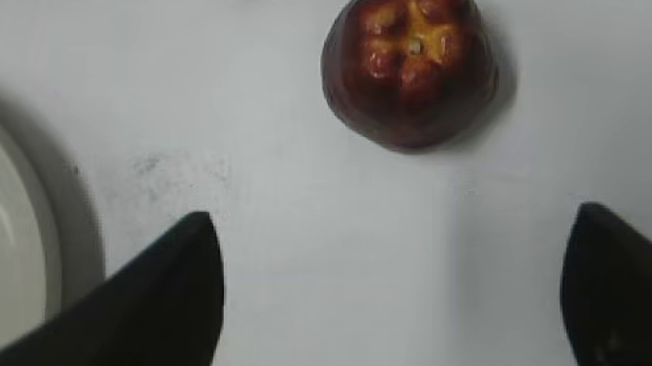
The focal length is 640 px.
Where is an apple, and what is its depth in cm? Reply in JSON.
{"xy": [408, 61], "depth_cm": 19.8}
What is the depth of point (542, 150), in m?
0.270
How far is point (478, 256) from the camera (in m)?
0.272
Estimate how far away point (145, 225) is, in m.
0.286
